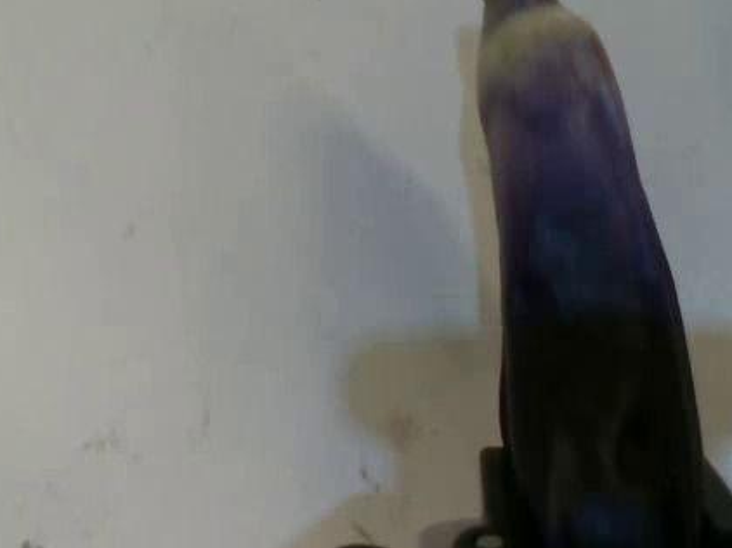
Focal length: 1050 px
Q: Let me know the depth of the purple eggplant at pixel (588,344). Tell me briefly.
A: Roughly 14.9 cm from the viewpoint.
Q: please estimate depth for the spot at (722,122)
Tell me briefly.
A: About 23.3 cm from the camera.
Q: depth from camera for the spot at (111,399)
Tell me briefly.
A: Estimated at 26.3 cm.
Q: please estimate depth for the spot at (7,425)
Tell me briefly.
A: Around 27.0 cm.
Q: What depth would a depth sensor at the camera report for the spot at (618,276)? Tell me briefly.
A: About 15.1 cm from the camera.
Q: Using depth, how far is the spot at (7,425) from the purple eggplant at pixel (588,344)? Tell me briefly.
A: ~17.4 cm
